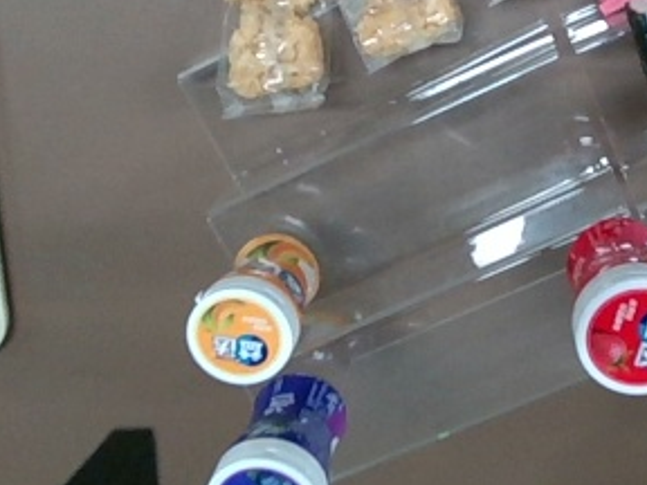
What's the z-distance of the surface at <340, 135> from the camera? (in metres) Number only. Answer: 0.592
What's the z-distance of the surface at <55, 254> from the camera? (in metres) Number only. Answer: 0.669
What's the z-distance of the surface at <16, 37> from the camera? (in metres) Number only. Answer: 0.617
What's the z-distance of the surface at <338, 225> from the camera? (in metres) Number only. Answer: 0.614
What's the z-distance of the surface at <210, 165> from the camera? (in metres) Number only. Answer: 0.620
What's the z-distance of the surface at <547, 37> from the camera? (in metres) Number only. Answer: 0.536
